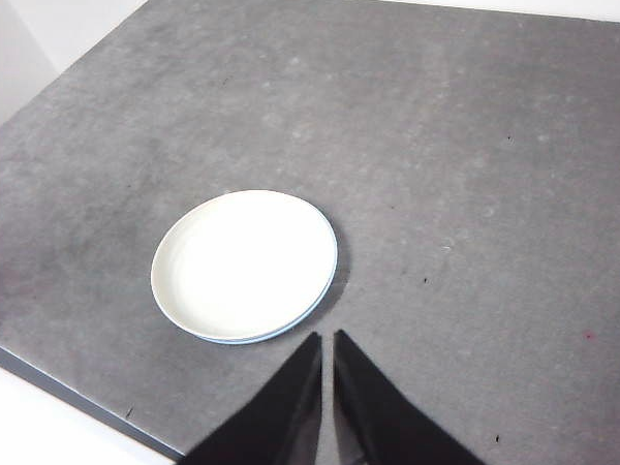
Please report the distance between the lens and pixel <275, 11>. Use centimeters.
88.5 cm
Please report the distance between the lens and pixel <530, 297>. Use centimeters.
46.3 cm
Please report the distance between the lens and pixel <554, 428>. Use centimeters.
39.1 cm
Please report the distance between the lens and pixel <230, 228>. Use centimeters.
57.5 cm
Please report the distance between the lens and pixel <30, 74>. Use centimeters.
149.2 cm
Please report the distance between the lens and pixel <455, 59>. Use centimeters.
70.9 cm
